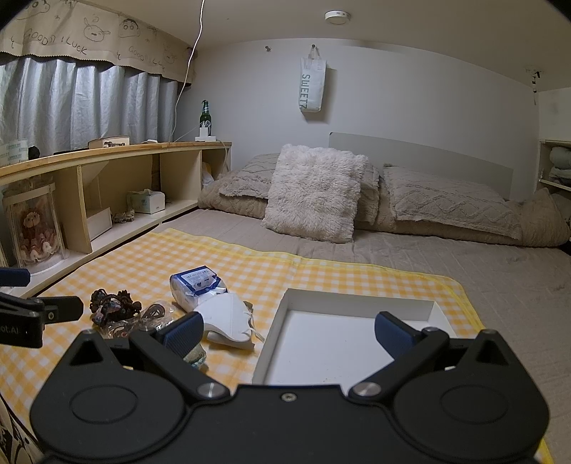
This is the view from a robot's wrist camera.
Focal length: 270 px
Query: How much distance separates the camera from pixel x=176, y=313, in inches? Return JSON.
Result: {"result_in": 19.0}
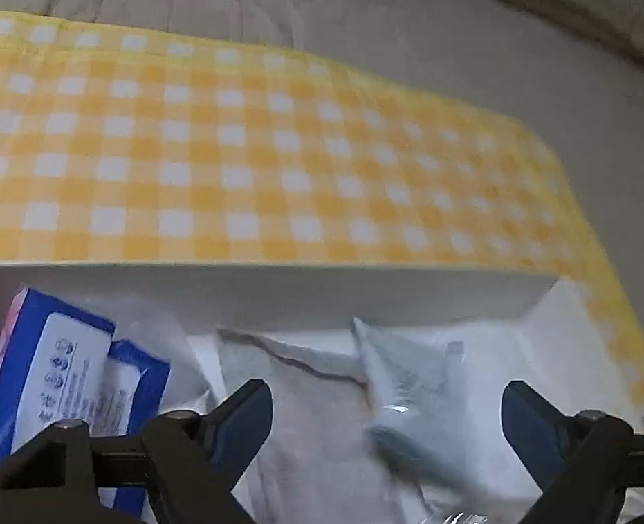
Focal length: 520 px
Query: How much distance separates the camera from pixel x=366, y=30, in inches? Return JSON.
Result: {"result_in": 20.4}
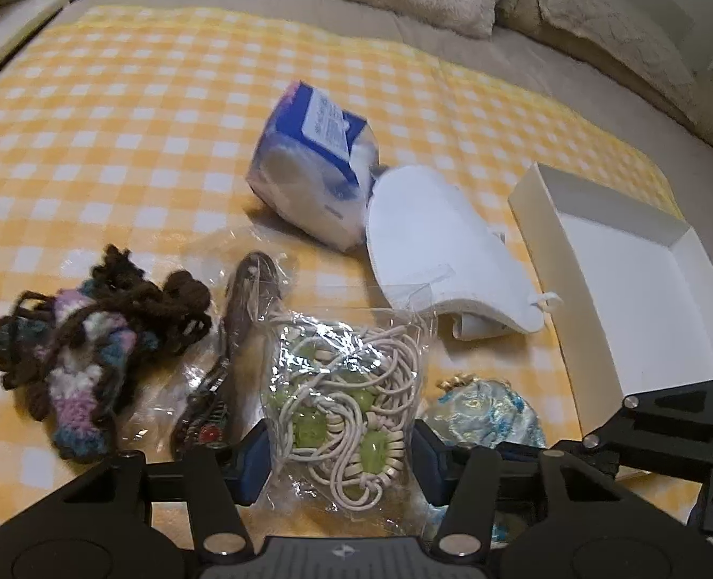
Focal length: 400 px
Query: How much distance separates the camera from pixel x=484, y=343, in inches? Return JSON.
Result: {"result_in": 10.3}
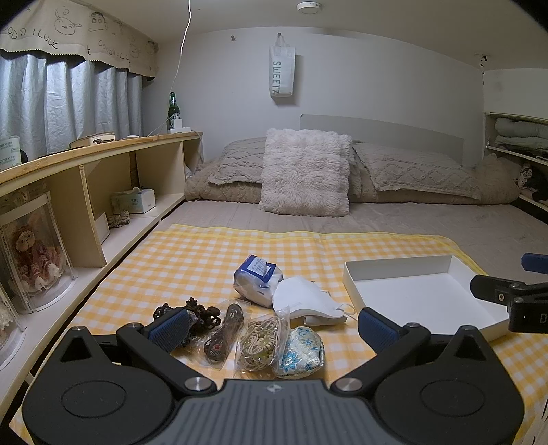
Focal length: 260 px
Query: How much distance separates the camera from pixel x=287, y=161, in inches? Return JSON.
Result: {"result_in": 38.2}
